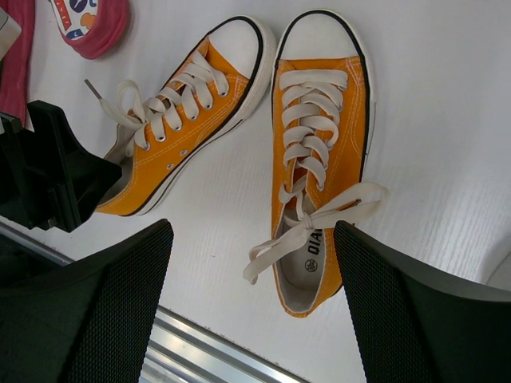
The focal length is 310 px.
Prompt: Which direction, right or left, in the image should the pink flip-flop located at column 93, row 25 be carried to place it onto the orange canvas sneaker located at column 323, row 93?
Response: right

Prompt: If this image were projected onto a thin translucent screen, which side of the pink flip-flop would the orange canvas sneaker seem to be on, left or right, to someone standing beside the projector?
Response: right

